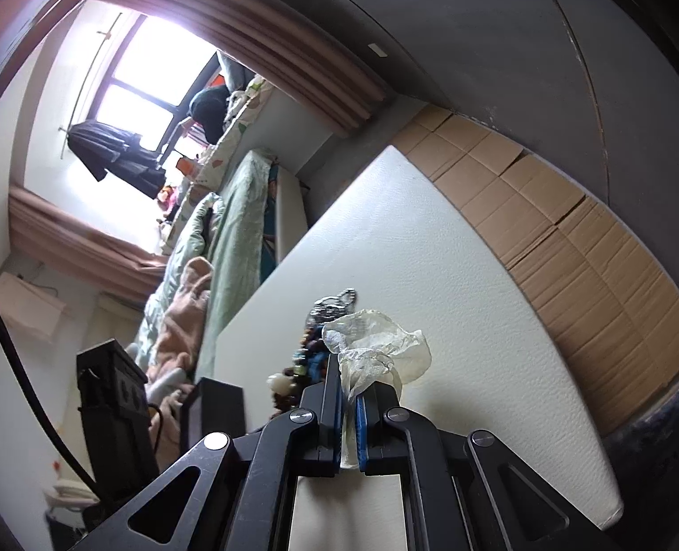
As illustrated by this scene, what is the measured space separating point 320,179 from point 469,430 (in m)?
1.65

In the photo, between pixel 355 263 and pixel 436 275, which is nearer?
pixel 436 275

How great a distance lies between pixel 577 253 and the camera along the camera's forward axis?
0.43 metres

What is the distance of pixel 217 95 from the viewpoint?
158.7cm

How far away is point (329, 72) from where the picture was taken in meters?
1.20

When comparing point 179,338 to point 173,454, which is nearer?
point 173,454

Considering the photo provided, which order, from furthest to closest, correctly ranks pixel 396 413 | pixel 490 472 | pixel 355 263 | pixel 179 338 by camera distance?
pixel 179 338 → pixel 355 263 → pixel 396 413 → pixel 490 472

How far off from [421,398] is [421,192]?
0.16 m

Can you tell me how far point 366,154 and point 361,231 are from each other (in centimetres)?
121.7

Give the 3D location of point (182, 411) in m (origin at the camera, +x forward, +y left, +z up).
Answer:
(0.320, 0.234, -0.196)

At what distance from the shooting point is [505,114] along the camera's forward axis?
0.57m

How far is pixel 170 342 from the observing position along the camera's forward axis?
57.3 centimetres

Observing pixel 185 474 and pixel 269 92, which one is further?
pixel 269 92

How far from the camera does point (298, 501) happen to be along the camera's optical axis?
17.1 centimetres

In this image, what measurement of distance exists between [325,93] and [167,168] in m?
1.77

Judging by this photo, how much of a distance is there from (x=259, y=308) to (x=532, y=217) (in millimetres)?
641

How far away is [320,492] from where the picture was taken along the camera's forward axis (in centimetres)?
16.2

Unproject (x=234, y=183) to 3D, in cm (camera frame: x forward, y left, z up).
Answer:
(124.2, 51.9, 46.4)

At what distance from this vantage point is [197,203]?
1.71 meters

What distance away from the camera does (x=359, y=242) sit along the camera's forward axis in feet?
0.84

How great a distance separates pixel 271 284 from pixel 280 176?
47.71 inches

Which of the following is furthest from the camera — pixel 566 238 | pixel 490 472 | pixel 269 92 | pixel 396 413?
pixel 269 92

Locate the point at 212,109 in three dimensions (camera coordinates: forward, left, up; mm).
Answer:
(1560, 916, 1209)
